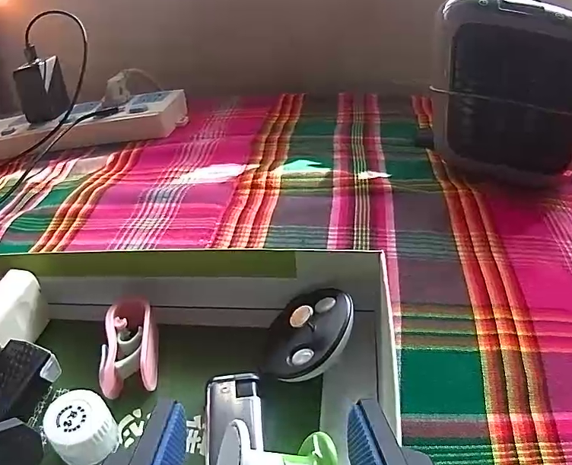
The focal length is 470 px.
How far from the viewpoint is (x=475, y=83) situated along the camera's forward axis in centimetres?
29.1

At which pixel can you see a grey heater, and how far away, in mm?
[513,87], 280 mm

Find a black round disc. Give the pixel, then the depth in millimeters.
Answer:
(310, 332), 182 millimeters

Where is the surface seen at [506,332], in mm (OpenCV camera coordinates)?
(105, 44, 201)

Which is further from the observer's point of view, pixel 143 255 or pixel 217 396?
pixel 143 255

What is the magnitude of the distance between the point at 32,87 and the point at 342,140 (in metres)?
0.33

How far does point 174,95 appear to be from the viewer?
17.79 inches

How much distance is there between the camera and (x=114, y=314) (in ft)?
0.66

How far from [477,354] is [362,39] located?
39.7cm

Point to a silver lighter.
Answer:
(243,411)

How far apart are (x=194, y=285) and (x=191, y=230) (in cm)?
8.1

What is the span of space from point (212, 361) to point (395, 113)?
13.17 inches

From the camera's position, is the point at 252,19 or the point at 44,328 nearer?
the point at 44,328

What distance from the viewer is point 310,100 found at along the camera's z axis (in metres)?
0.48

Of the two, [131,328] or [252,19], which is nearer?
[131,328]

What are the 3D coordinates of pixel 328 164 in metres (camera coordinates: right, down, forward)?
(0.032, -0.052, 0.349)

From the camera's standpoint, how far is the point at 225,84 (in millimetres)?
545

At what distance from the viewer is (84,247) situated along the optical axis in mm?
281

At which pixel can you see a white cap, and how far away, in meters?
(77,426), 0.149 meters

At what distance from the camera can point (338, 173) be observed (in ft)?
1.08

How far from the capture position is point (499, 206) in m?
0.29

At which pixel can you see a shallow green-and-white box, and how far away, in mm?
(385,332), 169 mm
